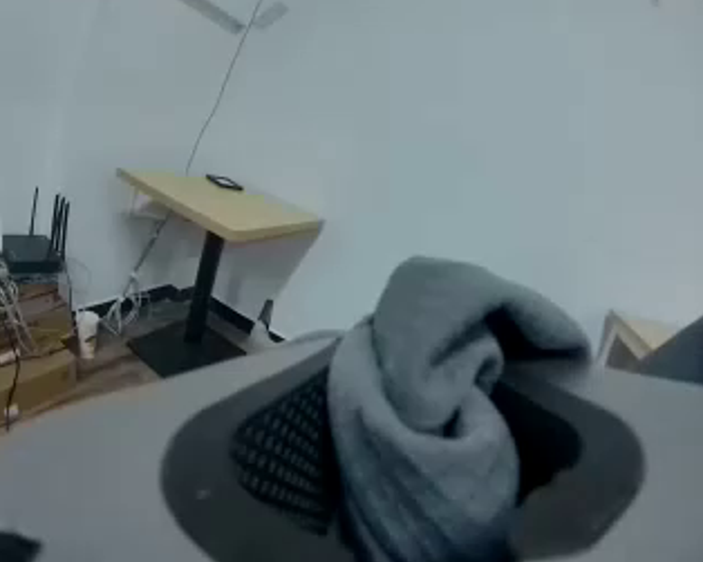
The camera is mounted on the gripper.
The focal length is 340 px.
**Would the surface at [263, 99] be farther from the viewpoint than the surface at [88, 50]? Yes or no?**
yes

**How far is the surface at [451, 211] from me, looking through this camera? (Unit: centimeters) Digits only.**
115.9

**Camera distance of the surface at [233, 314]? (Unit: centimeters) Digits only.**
161.2

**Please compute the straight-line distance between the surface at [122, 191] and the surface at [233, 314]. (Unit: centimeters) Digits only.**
73.1

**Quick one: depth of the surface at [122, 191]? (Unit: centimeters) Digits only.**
115.3

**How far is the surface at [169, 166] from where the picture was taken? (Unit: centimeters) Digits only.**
129.3

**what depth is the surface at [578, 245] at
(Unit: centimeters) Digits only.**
103.0

